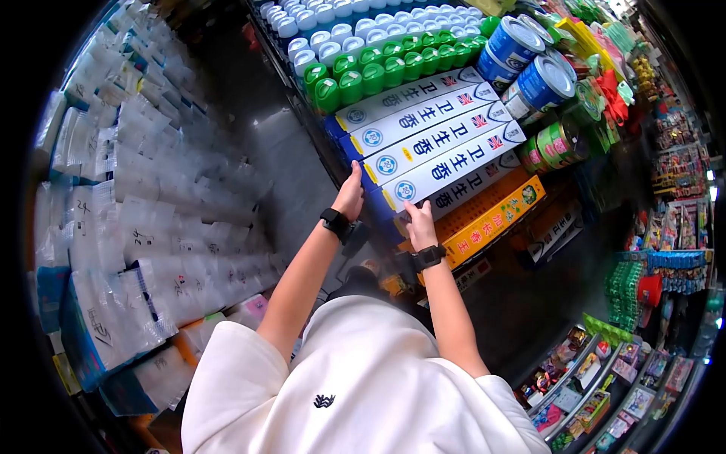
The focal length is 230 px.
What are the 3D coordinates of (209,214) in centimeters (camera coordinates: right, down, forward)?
(-61.5, -5.4, 67.3)

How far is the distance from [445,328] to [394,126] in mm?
452

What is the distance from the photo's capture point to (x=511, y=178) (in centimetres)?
63.8

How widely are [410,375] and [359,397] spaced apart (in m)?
0.086

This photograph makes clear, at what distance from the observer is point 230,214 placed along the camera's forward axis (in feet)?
2.757

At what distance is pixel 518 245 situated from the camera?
2.604ft

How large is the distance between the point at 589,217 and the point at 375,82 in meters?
1.186

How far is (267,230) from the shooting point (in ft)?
4.299

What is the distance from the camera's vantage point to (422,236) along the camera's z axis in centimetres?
43.9

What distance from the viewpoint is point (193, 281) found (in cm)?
44.8

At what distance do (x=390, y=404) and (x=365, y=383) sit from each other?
0.033m

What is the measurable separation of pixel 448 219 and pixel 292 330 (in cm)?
47.3

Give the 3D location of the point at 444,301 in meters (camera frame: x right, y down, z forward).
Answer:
(0.115, 0.130, 0.393)

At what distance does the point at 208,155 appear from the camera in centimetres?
89.1

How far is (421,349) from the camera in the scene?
38.4cm

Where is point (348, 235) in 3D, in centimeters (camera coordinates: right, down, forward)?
(-5.8, 1.2, 42.0)

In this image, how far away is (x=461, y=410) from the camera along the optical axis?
176mm

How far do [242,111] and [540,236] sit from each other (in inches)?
77.90
